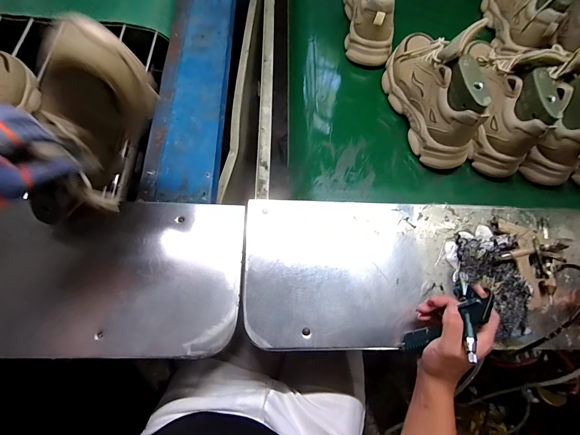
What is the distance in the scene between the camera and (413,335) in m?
0.41

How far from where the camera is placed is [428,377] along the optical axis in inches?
14.50

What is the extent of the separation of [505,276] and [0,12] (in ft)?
3.92

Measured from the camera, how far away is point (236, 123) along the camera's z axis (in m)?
0.65

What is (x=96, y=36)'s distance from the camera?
12.01 inches

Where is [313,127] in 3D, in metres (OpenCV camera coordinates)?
(0.046, -0.179, 0.601)

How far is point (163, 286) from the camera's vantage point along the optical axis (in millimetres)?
437

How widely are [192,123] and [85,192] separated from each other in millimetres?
264

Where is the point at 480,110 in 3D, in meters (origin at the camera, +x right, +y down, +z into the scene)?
(0.300, -0.168, 0.472)

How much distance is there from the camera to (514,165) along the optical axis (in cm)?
55.1

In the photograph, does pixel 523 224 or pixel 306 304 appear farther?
pixel 523 224

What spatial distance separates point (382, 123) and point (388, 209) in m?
0.21

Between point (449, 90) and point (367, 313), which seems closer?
point (367, 313)

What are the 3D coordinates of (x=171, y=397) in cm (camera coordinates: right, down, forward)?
(-19.4, 29.6, 46.7)

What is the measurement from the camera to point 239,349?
0.52 meters

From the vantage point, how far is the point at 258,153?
698mm

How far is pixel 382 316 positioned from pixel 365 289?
0.147 feet

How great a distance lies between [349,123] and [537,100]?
30.5 cm

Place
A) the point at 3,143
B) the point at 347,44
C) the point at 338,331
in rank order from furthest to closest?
the point at 347,44 → the point at 338,331 → the point at 3,143

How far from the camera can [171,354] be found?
40.1 centimetres

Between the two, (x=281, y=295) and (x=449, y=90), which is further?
(x=449, y=90)

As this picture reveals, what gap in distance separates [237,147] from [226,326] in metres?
0.36

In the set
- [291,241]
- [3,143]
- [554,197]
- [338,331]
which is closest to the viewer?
[3,143]
